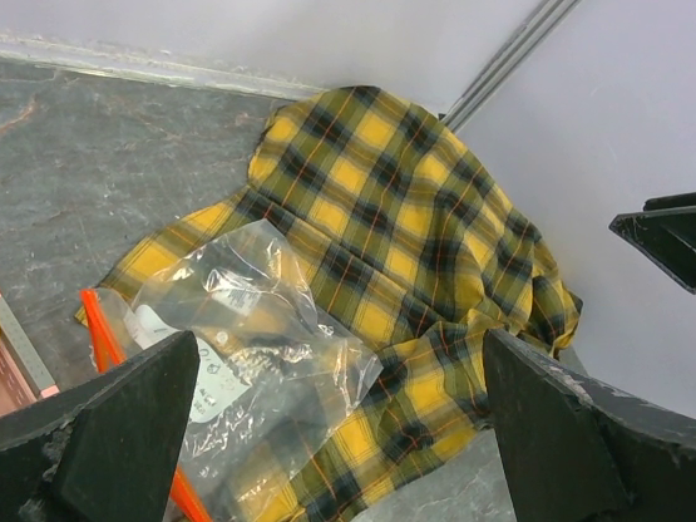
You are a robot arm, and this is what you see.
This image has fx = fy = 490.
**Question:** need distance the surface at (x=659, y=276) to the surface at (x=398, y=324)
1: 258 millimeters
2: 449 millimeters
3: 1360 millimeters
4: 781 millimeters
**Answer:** 2

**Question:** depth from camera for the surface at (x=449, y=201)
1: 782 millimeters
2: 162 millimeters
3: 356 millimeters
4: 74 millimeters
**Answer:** 1

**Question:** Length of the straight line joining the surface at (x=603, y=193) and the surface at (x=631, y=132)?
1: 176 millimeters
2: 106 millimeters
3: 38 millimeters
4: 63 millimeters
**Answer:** 2

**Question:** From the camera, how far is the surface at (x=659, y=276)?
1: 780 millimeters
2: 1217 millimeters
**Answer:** 1

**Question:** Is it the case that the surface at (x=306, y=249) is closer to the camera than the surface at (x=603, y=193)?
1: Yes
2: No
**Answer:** 1

